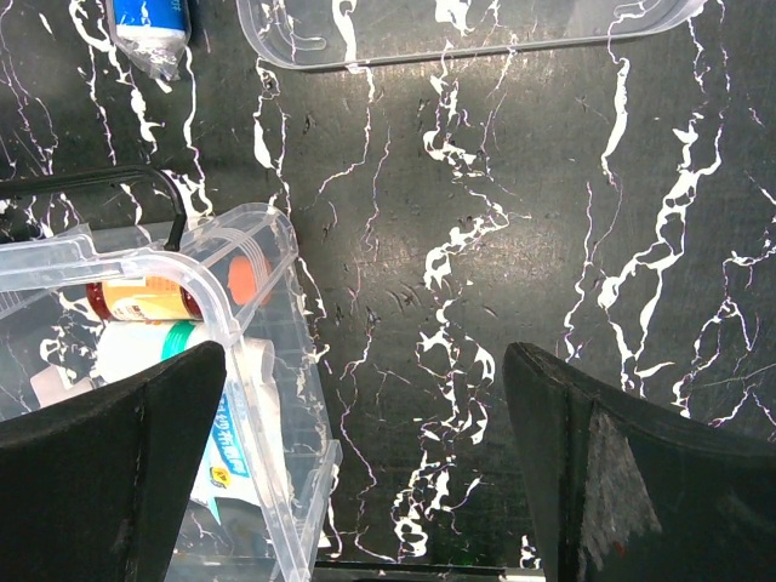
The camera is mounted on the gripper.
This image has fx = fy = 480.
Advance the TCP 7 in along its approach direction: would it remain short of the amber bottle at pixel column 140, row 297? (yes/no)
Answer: No
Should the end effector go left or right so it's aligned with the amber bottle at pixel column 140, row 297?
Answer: left
